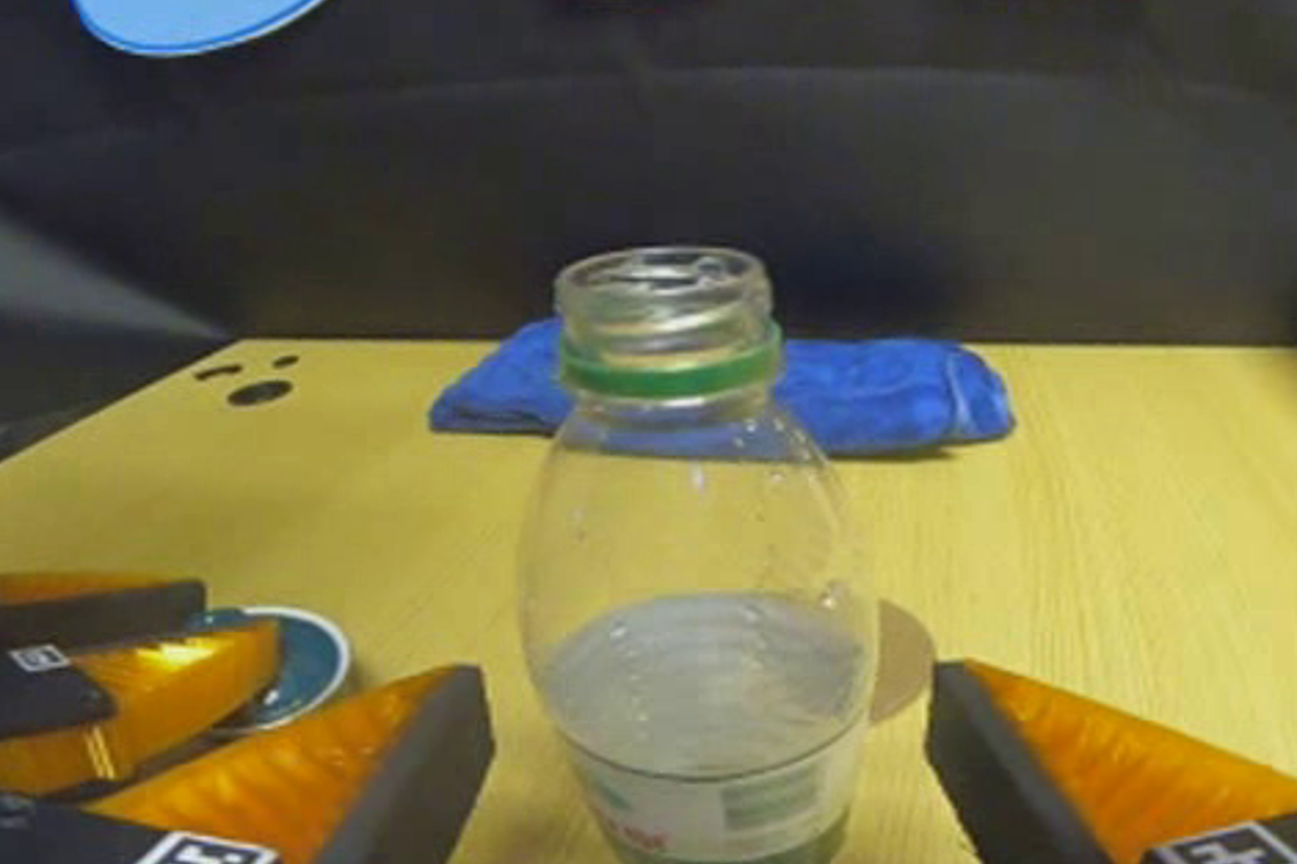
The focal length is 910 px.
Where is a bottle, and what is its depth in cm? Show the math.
Location: (705, 625)
Edges: (522, 575), (865, 575)
Size in the image = 865 − 522 = 343 px
Real size ≈ 6.4 cm
Distance from the camera = focal length × real size ÷ size in the image = 910 × 6.4 ÷ 343 = 17.0 cm
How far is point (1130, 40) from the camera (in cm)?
44.2
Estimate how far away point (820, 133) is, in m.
0.524
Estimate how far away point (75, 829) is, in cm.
7.5
